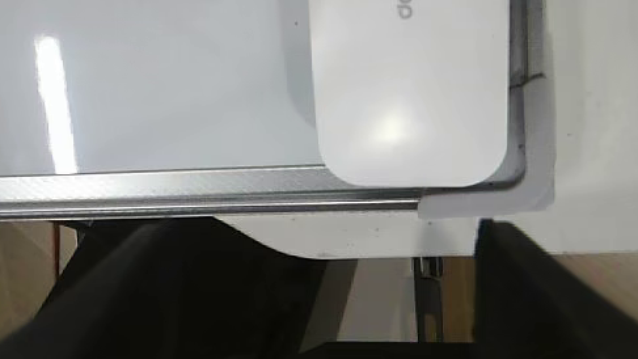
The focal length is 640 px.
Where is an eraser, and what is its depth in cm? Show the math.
Location: (412, 37)
Edges: (309, 13), (508, 13)
Span in pixels = 508 - 309 = 199 px
True span ~ 6.1 cm
Distance = focal length * true span / span in pixels = 640 * 6.1 / 199 = 19.6 cm
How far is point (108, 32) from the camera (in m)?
0.249
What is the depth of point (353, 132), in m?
0.210
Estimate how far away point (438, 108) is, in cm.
20.3
